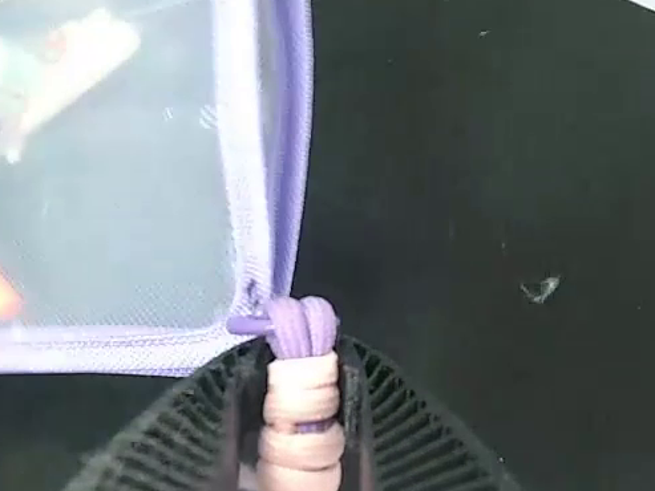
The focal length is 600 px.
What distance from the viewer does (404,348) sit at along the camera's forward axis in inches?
11.26

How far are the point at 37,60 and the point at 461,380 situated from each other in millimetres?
240

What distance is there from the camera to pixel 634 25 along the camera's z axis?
31.4 cm

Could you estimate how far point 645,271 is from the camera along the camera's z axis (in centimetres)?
30.8

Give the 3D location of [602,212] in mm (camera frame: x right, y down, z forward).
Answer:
(140, -17, 306)

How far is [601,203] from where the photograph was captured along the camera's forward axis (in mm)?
306

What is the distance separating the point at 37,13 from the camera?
268mm

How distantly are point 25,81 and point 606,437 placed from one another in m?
0.32

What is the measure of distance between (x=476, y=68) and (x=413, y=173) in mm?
62

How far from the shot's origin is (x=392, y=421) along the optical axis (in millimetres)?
104

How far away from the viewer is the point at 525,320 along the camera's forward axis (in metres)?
0.30

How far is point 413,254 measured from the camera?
11.39 inches

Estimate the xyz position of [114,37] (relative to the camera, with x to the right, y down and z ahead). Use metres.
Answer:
(-0.094, -0.092, 0.271)

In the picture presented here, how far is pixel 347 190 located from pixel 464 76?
8.3 cm

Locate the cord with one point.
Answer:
(299, 442)
